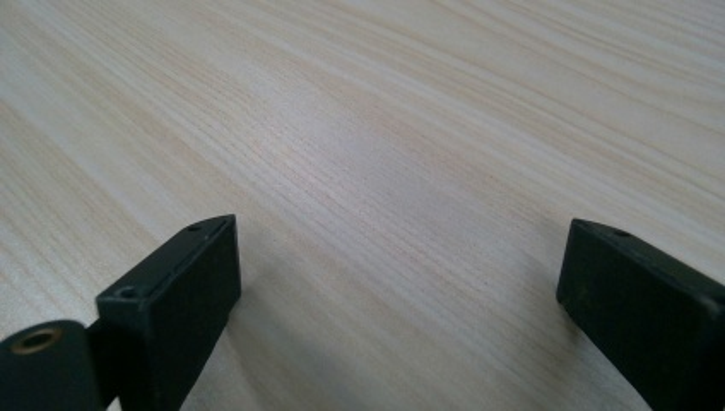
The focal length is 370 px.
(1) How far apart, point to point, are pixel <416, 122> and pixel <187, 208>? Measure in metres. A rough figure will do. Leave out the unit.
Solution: 0.08
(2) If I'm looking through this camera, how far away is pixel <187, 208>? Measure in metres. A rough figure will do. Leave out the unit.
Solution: 0.12
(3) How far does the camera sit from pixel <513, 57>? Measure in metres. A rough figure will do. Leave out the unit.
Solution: 0.15
